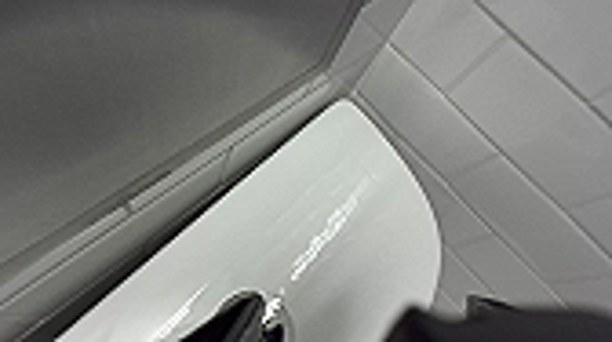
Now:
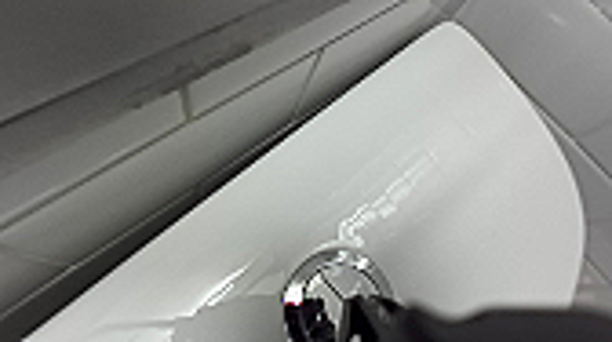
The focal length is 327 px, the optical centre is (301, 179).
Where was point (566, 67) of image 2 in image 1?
[428, 135]
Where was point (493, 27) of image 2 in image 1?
[378, 102]
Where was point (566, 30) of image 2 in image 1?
[423, 110]
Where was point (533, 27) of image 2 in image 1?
[403, 105]
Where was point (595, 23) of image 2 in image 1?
[439, 108]
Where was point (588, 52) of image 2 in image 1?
[439, 126]
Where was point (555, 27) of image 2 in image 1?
[417, 107]
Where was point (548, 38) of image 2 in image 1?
[414, 114]
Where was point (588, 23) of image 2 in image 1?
[435, 107]
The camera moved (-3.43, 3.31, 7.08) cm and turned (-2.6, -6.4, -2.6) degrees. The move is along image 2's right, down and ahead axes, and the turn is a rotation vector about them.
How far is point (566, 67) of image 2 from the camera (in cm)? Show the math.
In image 1: (428, 135)
Lens distortion: small
Corrected for the turn = (428, 135) rotated by (2.6, 6.4, 2.6) degrees = (476, 124)
Disparity in x = 476 - 566 = -90 px
Pixels from centre = 476 - 301 = 175 px
Depth = (focal length × move right - pixels from centre × move ahead) / disparity = (327 × (-3.43) - 175 × 7.08) / (-90) = (-1121.61 - 1239) / (-90) = -2360.61 / (-90) = 26.2 cm
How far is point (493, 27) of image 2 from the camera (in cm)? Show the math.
In image 1: (378, 102)
Lens distortion: small
Corrected for the turn = (378, 102) rotated by (2.6, 6.4, 2.6) degrees = (423, 88)
Disparity in x = 423 - 493 = -70 px
Pixels from centre = 423 - 301 = 122 px
Depth = (focal length × move right - pixels from centre × move ahead) / disparity = (327 × (-3.43) - 122 × 7.08) / (-70) = (-1121.61 - 863.76) / (-70) = -1985.37 / (-70) = 28.4 cm
